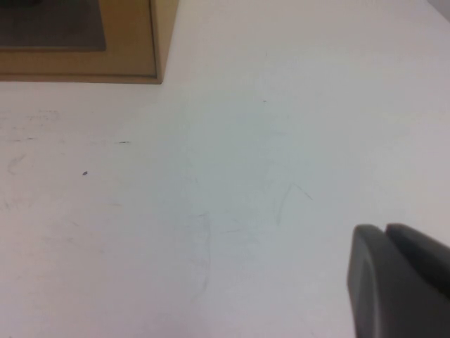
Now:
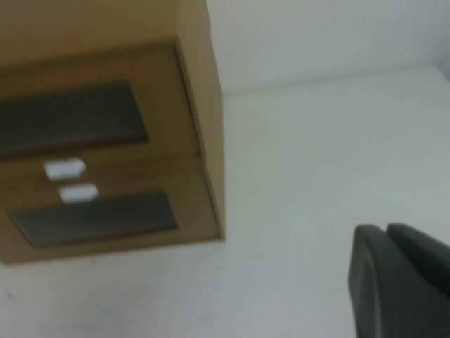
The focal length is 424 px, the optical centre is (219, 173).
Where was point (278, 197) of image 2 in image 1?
[212, 39]
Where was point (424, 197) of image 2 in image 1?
[373, 55]
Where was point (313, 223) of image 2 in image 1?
[246, 60]
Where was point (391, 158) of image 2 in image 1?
[344, 27]
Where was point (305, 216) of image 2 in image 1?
[239, 55]
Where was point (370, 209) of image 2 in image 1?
[312, 57]
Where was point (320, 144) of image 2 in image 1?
[270, 9]
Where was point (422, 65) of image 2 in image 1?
out of view
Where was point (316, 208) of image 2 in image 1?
[253, 51]
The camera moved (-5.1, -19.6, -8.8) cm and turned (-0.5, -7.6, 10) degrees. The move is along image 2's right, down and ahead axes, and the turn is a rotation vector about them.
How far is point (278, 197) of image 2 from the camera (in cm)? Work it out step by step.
In image 1: (212, 39)
Lens distortion: small
Without the rotation = (212, 39) rotated by (0.5, 7.6, -10) degrees = (245, 33)
Parallax in y = 33 − 197 = -164 px
Pixels from centre = 33 − 173 = -140 px
Depth = (focal length × move down − pixels from centre × move ahead) / parallax = (424 × (-19.6) − (-140) × (-8.8)) / (-164) = (-8310.4 − 1232) / (-164) = -9542.4 / (-164) = 58.2 cm
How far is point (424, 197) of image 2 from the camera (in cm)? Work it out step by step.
In image 1: (373, 55)
Lens distortion: small
Without the rotation = (373, 55) rotated by (0.5, 7.6, -10) degrees = (415, 13)
Parallax in y = 13 − 197 = -184 px
Pixels from centre = 13 − 173 = -160 px
Depth = (focal length × move down − pixels from centre × move ahead) / parallax = (424 × (-19.6) − (-160) × (-8.8)) / (-184) = (-8310.4 − 1408) / (-184) = -9718.4 / (-184) = 52.8 cm
